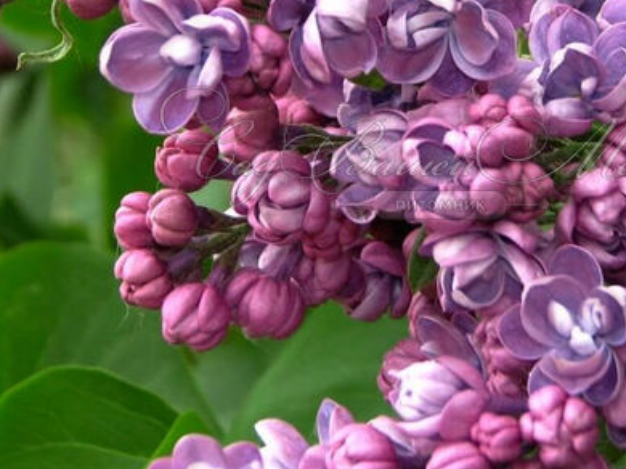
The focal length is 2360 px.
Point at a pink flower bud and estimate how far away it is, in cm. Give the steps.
Position in the image: (264, 304)
Endpoints: (227, 285), (299, 323)
Size in the image = sqrt((299 - 227)^2 + (323 - 285)^2) = 81 px
Physical size ≈ 1.3 cm
Distance = focal length * physical size / size in the image = 2360 * 1.3 / 81 = 37.9 cm
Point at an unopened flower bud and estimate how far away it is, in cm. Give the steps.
Position in the image: (195, 317)
Endpoints: (161, 310), (228, 323)
Size in the image = sqrt((228 - 161)^2 + (323 - 310)^2) = 68 px
Physical size ≈ 1.1 cm
Distance = focal length * physical size / size in the image = 2360 * 1.1 / 68 = 38.2 cm
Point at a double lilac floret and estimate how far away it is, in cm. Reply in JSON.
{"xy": [450, 18], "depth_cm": 34.2}
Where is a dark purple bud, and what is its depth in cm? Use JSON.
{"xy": [609, 219], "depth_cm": 33.8}
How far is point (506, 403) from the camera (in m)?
0.337
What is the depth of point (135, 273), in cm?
36.3
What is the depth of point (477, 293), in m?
0.341
